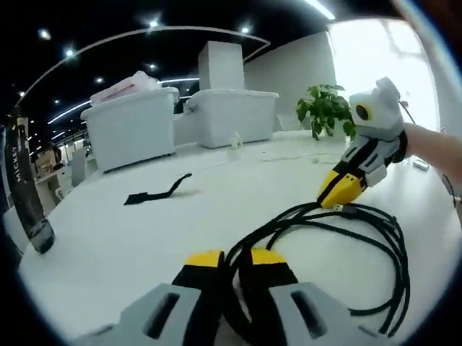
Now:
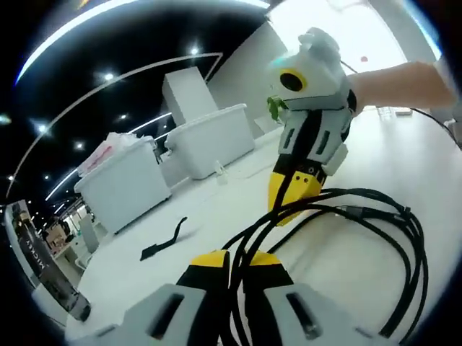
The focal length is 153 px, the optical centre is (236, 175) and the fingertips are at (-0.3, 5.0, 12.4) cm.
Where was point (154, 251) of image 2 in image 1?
[143, 200]
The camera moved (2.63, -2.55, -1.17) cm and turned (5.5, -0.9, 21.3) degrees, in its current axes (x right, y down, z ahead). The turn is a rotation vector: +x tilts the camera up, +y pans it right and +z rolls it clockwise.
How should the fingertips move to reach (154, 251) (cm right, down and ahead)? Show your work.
In image 1: (143, 200)
Lens distortion: too large to triangulate
Depth ~ 23.9 cm
Right of the camera ~ -15.9 cm
Down from the camera ~ 14.8 cm
From the fingertips = (right, down, depth) - fingertips = (-15.9, 14.8, 23.9) - (-0.3, 5.0, 12.4) = (-15.6, 9.8, 11.5) cm
Is that point where the fingertips would close? no
